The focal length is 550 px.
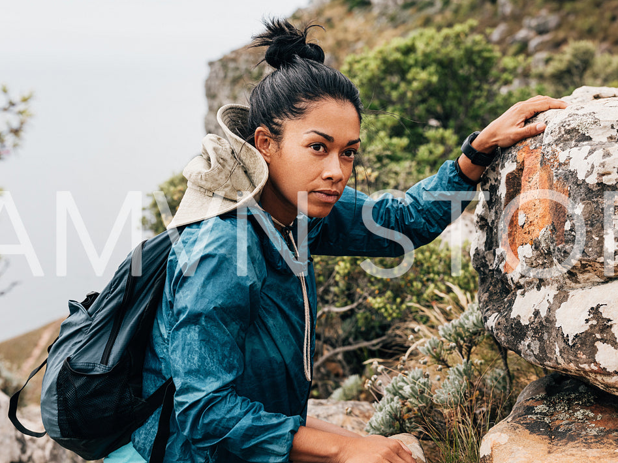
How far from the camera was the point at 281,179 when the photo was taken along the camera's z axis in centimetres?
226

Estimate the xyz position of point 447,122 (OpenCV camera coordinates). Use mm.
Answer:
(2148, -1682, 8446)

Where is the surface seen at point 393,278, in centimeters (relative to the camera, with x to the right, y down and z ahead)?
(84, 47, 544)

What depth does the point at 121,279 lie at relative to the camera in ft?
7.24

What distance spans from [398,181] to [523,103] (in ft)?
12.5

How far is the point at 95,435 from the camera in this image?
6.92ft

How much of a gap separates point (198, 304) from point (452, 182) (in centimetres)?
149

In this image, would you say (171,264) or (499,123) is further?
(499,123)

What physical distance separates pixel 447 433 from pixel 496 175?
5.00 feet

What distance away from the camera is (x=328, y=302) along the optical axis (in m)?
5.86

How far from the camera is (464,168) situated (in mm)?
2708

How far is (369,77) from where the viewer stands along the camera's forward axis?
838cm

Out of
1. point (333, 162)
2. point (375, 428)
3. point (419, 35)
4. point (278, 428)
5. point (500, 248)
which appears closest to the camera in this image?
point (278, 428)

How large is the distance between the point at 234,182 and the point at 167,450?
1.04 meters

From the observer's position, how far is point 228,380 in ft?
6.00

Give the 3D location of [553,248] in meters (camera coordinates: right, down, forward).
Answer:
(1.02, 0.07, 2.22)

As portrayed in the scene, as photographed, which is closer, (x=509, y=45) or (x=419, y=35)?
(x=419, y=35)

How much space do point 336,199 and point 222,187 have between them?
0.45 metres

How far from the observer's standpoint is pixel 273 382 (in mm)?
2152

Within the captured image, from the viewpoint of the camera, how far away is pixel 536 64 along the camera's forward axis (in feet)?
69.7

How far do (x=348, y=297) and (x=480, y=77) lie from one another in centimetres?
444

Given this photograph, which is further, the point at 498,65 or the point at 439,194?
the point at 498,65

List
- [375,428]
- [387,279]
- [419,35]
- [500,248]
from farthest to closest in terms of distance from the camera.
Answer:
1. [419,35]
2. [387,279]
3. [375,428]
4. [500,248]
